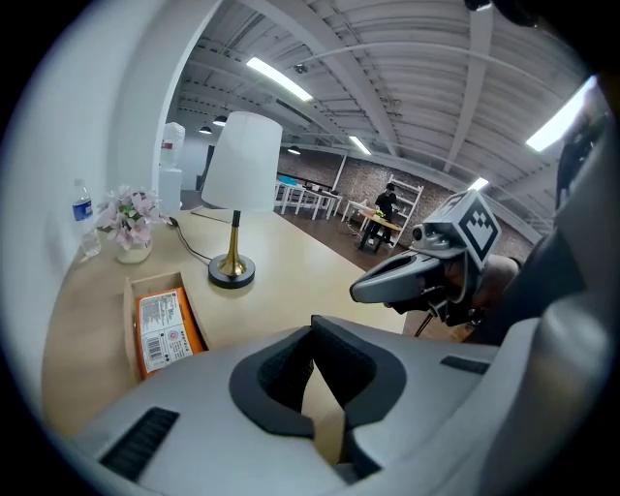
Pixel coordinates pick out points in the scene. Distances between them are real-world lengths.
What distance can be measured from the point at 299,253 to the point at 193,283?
1.301ft

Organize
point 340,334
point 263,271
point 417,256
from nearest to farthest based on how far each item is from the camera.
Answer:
1. point 340,334
2. point 417,256
3. point 263,271

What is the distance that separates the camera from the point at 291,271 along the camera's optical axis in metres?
0.480

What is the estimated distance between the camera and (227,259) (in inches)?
13.74

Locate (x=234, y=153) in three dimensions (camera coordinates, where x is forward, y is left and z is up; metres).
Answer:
(0.201, 0.126, 0.155)

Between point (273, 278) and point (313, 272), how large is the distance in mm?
150

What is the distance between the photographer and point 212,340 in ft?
0.687

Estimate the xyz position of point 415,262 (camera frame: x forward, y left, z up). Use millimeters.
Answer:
(148, -120, -17)

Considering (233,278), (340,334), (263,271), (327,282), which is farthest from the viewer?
(327,282)

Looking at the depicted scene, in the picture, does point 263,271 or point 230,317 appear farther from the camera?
point 263,271

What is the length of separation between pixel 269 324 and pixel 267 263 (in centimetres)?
22.3

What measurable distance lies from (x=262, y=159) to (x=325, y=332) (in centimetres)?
27.5

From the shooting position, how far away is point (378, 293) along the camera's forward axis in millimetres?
147

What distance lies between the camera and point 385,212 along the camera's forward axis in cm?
289.3

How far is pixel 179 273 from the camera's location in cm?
23.1

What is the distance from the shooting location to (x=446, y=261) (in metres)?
0.124

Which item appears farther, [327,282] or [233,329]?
[327,282]

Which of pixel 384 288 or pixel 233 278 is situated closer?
pixel 384 288

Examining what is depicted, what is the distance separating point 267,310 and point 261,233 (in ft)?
1.338

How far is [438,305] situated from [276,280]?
0.384 metres

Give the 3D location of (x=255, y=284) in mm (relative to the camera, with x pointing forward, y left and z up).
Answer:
(378, 153, -101)

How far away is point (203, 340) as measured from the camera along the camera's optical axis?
15.1 centimetres

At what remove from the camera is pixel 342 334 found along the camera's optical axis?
0.232 ft
